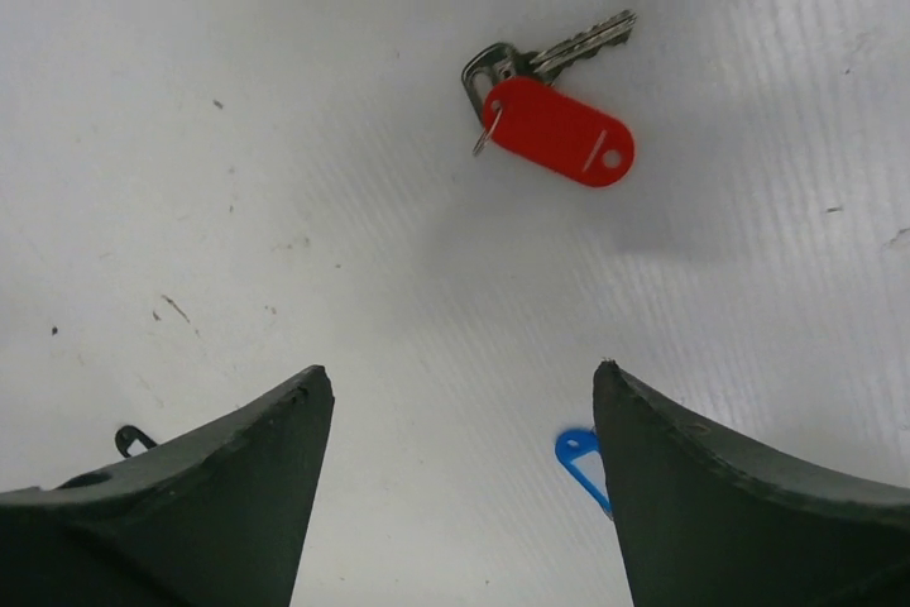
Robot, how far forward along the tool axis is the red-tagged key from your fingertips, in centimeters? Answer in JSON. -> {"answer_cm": 6.5}
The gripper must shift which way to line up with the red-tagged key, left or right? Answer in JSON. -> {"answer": "right"}
